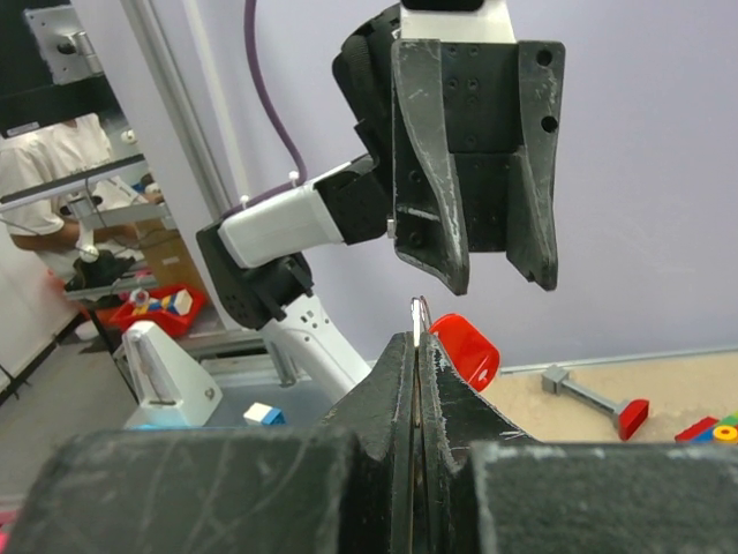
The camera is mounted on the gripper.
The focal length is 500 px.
Between pixel 322,232 and pixel 295,94, the nearer to the camera turns out to be pixel 322,232.
Between pixel 517,174 and pixel 489,492, the nearer to the camera turns out to be pixel 489,492.
Between pixel 586,419 and pixel 294,206, the nearer to the camera turns out to be pixel 294,206.
Measured point to point, pixel 294,206 and pixel 586,419 are 552 millimetres apart.
The distance from pixel 322,232 to pixel 489,492 is 392 millimetres.
Seen from the camera, pixel 49,215 lies at a depth of 1209 millimetres.
Straight-line distance, pixel 517,174 to pixel 295,94: 583 millimetres.
